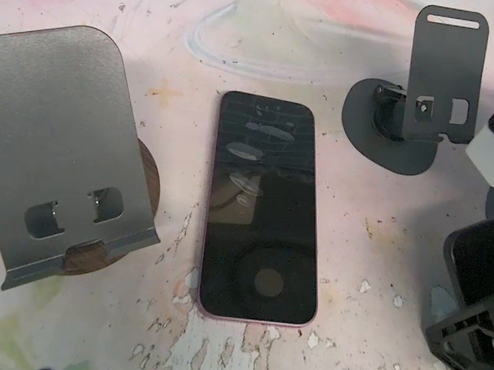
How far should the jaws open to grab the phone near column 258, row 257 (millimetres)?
71 mm

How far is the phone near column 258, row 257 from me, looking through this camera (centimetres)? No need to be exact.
25 cm

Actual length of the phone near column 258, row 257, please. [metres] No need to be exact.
0.15 m

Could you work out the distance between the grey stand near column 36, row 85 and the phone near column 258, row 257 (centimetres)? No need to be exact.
15 cm

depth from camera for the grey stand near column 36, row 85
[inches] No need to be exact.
7 in

